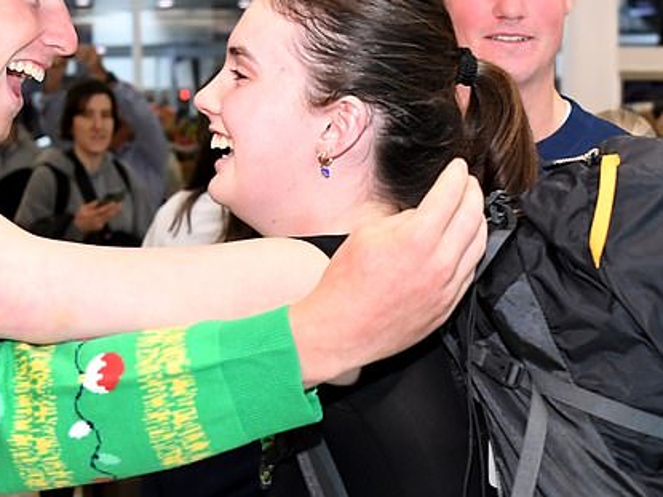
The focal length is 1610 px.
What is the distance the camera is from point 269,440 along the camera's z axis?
65.0 inches

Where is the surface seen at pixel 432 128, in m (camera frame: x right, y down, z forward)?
(0.10, -0.12, 1.68)

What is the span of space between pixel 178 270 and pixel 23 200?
5438 millimetres

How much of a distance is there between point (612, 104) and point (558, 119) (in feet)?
26.9

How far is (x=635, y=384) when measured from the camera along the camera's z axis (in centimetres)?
147

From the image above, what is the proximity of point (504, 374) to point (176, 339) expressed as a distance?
0.36 metres

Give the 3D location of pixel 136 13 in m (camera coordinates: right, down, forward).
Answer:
(-1.71, -2.06, 14.23)

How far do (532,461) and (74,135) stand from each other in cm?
588

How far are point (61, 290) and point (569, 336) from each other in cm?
47

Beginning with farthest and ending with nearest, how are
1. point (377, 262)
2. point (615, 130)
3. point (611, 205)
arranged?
point (615, 130) > point (611, 205) > point (377, 262)

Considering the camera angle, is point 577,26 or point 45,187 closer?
point 45,187

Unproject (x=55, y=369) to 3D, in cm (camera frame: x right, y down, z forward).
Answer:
(-23, 10, 131)

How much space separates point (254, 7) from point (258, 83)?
0.10m

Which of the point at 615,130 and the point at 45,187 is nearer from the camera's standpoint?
the point at 615,130

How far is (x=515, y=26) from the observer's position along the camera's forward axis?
2.62 m

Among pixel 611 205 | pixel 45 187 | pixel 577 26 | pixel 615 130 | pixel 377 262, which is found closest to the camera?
pixel 377 262

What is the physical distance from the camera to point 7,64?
1.67 m

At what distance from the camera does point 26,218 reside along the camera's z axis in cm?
661

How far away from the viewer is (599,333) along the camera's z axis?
148 cm

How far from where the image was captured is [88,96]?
715cm

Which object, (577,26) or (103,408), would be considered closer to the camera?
(103,408)

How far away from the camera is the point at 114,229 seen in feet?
22.6

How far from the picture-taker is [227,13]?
572 inches
